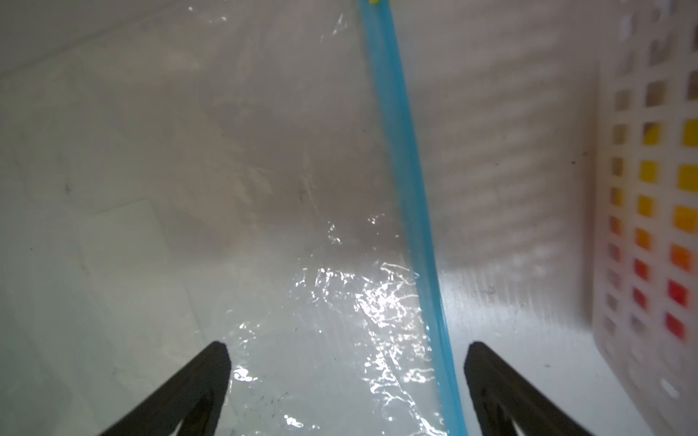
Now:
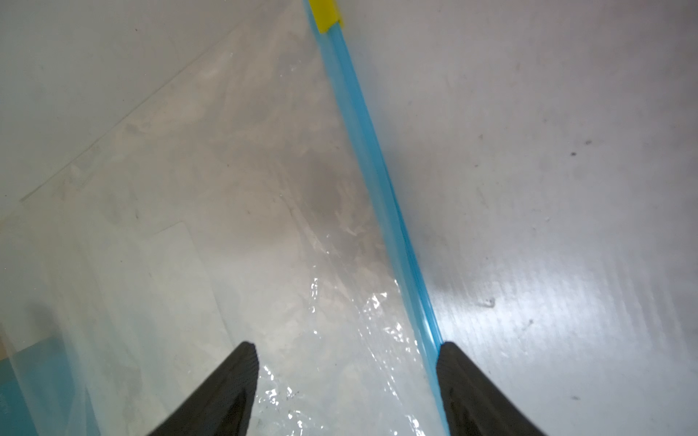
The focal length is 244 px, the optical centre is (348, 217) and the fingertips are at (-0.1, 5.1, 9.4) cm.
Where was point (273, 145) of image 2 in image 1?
[290, 118]
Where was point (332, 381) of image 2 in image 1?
[330, 378]
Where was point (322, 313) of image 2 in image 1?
[325, 305]
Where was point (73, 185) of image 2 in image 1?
out of view
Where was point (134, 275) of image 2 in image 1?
[57, 265]
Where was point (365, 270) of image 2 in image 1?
[380, 259]
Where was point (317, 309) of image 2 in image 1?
[321, 302]
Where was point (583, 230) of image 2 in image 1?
[571, 229]
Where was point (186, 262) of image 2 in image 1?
[147, 250]
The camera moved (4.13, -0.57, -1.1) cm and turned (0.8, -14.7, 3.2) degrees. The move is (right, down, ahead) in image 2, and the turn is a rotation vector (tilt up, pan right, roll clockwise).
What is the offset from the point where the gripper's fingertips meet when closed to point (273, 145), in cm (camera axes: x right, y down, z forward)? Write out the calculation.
Same point in image 1: (290, 118)
Lens distortion: small
Corrected for the turn = (290, 118) rotated by (-0.8, 14.7, -3.2) degrees = (349, 126)
Shift in x = 349 − 273 = 76 px
Pixels from centre = 349 − 348 = 1 px
Depth = (focal length × move right − pixels from centre × move ahead) / shift = (244 × 4.13 − 1 × (-1.1)) / 76 = (1007.72 − (-1.1)) / 76 = 1008.82 / 76 = 13.3 cm
Right of the camera ≈ -4.1 cm
Down from the camera ≈ -3.7 cm
Offset = (right, down, depth) − fingertips = (-4.1, -3.7, 13.3) − (-0.1, 5.1, 9.4) = (-4.0, -8.8, 3.9) cm
Between the fingers? no
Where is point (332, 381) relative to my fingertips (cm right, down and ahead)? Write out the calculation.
Same point in image 1: (330, 378)
Lens distortion: small
Corrected for the turn = (330, 378) rotated by (-0.8, 14.7, -3.2) degrees = (403, 385)
Shift in x = 403 − 332 = 71 px
Pixels from centre = 403 − 348 = 55 px
Depth = (focal length × move right − pixels from centre × move ahead) / shift = (244 × 4.13 − 55 × (-1.1)) / 71 = (1007.72 − (-60.5)) / 71 = 1068.22 / 71 = 15.0 cm
Right of the camera ≈ -1.0 cm
Down from the camera ≈ 9.4 cm
Offset = (right, down, depth) − fingertips = (-1.0, 9.4, 15.0) − (-0.1, 5.1, 9.4) = (-0.9, 4.3, 5.6) cm
Between the fingers? no
